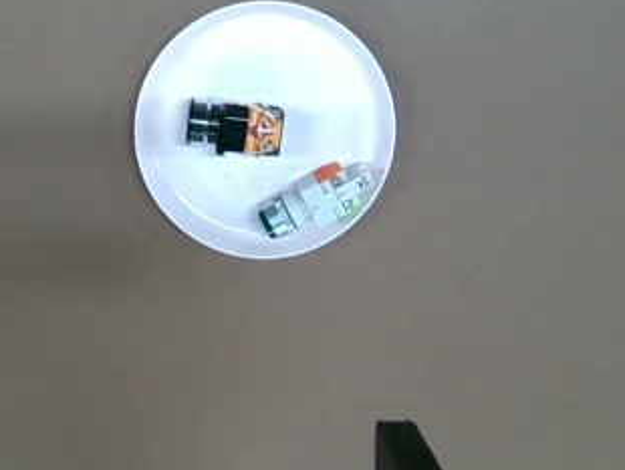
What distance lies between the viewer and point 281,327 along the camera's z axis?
60.9 cm

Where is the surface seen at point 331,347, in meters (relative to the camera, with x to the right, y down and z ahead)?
(0.012, 0.085, 0.618)

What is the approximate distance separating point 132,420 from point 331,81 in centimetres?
30.5

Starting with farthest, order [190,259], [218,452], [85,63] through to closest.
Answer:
[218,452] → [190,259] → [85,63]

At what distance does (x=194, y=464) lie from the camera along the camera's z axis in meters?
0.633

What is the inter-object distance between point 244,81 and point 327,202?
10.4 centimetres

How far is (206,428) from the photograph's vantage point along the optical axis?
625mm

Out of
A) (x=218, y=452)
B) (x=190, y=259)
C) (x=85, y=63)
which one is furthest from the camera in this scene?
(x=218, y=452)

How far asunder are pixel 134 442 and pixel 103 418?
0.031m

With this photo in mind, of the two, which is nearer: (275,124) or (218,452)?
(275,124)

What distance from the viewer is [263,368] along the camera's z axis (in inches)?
24.28

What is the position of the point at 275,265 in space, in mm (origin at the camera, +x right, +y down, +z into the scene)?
(-29, 22, 595)

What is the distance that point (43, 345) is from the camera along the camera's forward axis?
0.592m

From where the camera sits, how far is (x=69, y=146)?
21.77 inches

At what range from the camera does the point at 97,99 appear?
0.546m

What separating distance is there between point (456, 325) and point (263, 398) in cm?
15.8

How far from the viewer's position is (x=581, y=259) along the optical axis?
2.034 ft

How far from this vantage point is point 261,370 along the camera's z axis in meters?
0.617

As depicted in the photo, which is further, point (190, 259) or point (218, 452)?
point (218, 452)

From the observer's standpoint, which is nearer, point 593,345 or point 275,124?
point 275,124

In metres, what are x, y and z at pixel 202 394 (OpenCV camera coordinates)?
(-0.087, 0.124, 0.617)

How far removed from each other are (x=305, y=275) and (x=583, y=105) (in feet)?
0.772

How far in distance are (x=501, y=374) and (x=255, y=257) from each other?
8.45 inches
